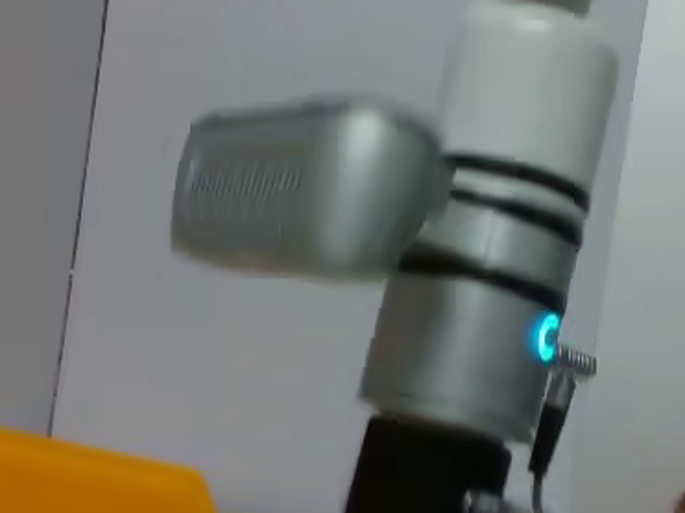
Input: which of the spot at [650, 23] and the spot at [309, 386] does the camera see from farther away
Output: spot at [650, 23]
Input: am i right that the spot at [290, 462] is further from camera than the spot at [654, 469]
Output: no
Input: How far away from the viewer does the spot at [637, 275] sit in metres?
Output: 2.61
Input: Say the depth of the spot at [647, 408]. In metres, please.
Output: 2.62
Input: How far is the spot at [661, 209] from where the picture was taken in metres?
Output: 2.59
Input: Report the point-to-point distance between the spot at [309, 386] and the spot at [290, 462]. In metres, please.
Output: 0.06
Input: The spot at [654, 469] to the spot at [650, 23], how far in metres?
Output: 1.03
